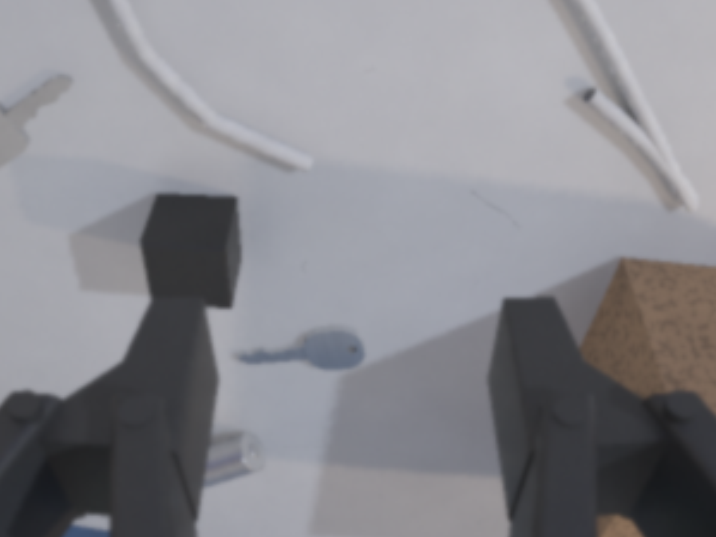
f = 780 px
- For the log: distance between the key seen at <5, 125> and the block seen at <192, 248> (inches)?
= 2.9
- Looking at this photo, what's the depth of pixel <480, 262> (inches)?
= 10.6
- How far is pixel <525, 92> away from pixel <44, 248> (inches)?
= 7.0
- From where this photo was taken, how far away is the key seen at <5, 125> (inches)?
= 9.0
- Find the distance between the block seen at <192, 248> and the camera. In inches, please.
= 9.1
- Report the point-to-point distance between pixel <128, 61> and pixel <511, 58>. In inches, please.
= 4.4
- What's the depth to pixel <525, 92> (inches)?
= 8.8
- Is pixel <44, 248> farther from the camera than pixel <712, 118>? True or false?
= true
